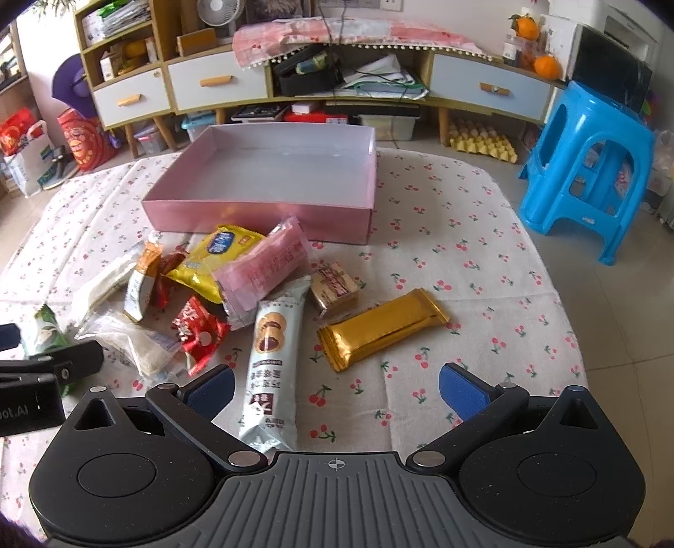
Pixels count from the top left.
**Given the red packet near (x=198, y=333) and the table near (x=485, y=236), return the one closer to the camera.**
When the red packet near (x=198, y=333) and the table near (x=485, y=236) are compared by distance to the camera, the closer is the red packet.

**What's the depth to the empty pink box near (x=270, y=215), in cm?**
The z-distance from the camera to the empty pink box near (x=270, y=215) is 29.0 cm.

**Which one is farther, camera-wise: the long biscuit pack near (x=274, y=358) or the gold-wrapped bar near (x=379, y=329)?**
For the long biscuit pack near (x=274, y=358) versus the gold-wrapped bar near (x=379, y=329), the deeper object is the gold-wrapped bar.

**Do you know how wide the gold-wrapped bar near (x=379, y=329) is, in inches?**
The real-world width of the gold-wrapped bar near (x=379, y=329) is close to 1.3 in.

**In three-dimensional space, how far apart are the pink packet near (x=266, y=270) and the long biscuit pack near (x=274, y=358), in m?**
The 3D distance between the pink packet near (x=266, y=270) and the long biscuit pack near (x=274, y=358) comes to 0.071 m.

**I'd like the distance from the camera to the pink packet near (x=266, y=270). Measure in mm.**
The z-distance from the camera to the pink packet near (x=266, y=270) is 241 mm.

